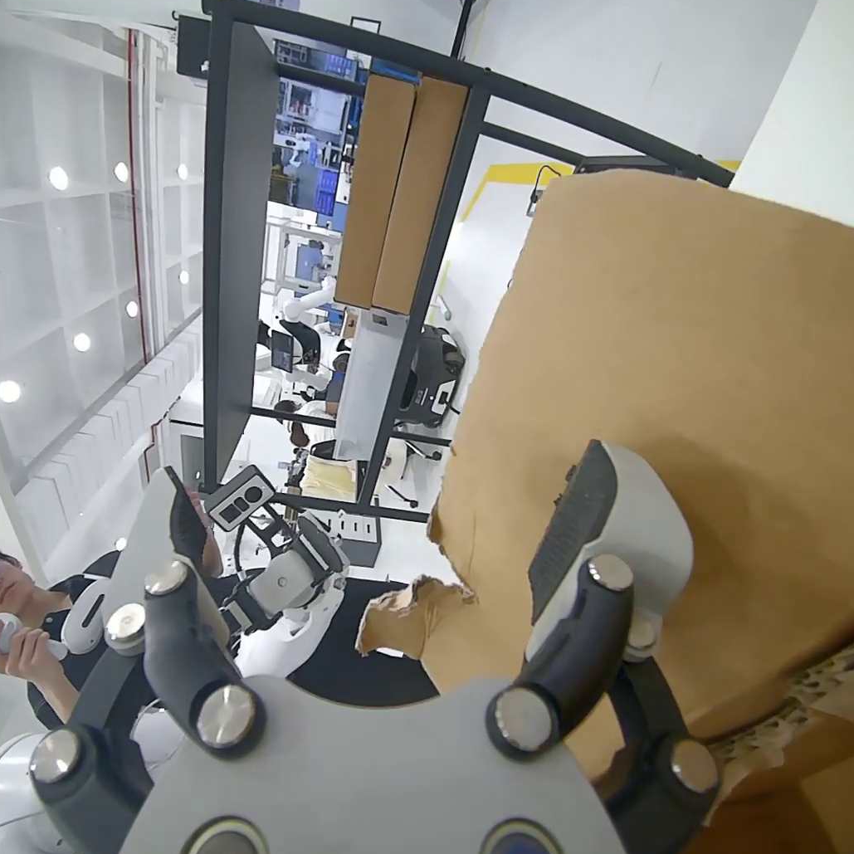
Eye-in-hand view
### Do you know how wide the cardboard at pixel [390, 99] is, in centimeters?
Roughly 6.0 centimeters.

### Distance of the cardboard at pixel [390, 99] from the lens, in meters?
Roughly 0.515 meters.

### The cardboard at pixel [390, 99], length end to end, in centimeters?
Roughly 31.1 centimeters.

